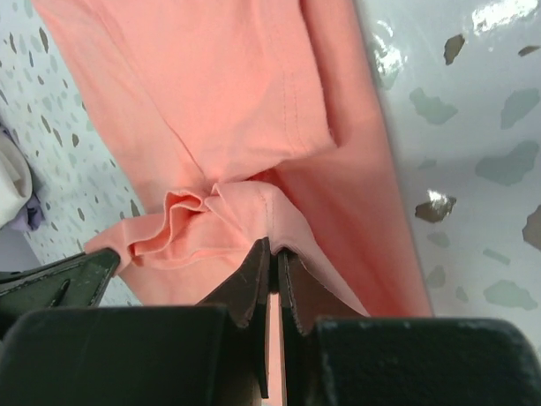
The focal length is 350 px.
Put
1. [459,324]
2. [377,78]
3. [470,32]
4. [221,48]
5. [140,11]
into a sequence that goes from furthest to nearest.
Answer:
[140,11] → [221,48] → [377,78] → [470,32] → [459,324]

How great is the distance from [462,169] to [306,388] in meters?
0.13

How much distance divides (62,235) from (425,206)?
52.4 centimetres

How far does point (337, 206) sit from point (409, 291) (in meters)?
0.06

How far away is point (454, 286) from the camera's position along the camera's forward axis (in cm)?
16.5

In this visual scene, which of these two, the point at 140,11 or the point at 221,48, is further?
the point at 140,11

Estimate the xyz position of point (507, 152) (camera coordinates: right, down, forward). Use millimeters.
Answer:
(90, -19, 129)

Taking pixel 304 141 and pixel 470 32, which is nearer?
pixel 470 32

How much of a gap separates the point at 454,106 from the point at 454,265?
0.07 metres

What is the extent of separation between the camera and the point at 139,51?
0.22 metres

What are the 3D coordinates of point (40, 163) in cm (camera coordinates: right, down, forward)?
(-29.5, -5.0, 44.7)

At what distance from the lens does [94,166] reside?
35.0 centimetres

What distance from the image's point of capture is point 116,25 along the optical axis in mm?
226

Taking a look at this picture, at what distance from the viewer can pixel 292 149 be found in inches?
6.76

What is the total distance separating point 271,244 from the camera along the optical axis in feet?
0.45

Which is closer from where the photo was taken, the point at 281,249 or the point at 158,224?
the point at 281,249

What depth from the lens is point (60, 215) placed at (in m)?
0.48

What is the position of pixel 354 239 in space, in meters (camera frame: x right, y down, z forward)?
(0.044, 0.019, 0.183)

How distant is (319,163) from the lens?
0.581 feet

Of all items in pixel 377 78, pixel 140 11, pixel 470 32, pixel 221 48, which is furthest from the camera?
pixel 140 11

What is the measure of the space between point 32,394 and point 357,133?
151 mm

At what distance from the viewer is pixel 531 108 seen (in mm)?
119

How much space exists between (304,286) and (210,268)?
0.522 ft
